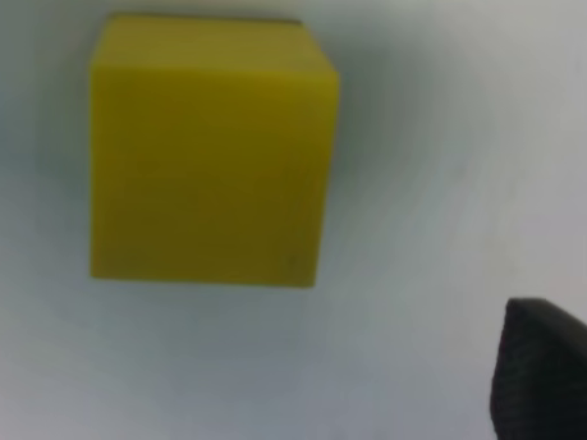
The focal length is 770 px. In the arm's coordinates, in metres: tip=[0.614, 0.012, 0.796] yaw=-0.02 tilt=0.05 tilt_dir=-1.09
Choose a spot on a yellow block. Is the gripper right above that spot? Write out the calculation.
Yellow block: pixel (214, 113)
Going straight down, the gripper lands at: (221, 271)
Error right in the image ≈ -0.001 m
Error up in the image ≈ 0.030 m
Image right, in the arm's axes = (cos(yaw), sin(yaw)) = (cos(-0.02), sin(-0.02)) = (1.000, -0.020)
Image up, in the arm's axes = (-sin(yaw), cos(yaw)) = (0.020, 1.000)
Move = error right × image right + error up × image up = -0.001 × (1.000, -0.020) + 0.030 × (0.020, 1.000) = (0.000, 0.030) m
Target = tip + move = (0.614, 0.012) + (0.000, 0.030) = (0.614, 0.042) m
Length of the move = √(0.000² + 0.030²) = 0.030 m
Lined up (within 0.02 m)? 0.030 ≥ 0.02, so no
